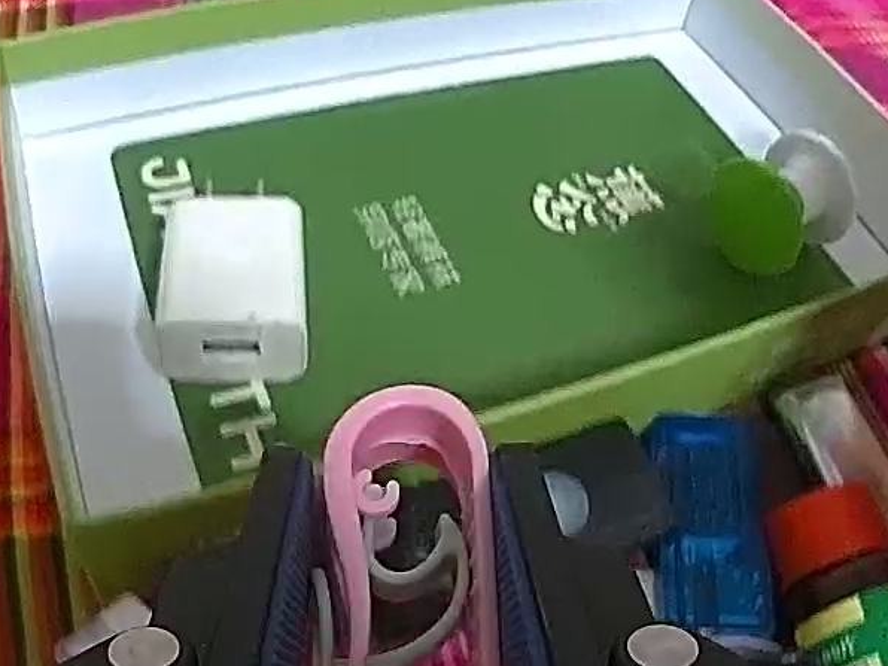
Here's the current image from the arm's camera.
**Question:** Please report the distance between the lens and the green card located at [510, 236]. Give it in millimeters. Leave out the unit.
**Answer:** 241

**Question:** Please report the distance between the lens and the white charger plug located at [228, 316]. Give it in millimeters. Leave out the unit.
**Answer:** 188

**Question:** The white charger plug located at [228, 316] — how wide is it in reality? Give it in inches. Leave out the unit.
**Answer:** 1.2

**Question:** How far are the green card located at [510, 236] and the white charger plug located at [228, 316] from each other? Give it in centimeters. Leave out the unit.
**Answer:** 8.6

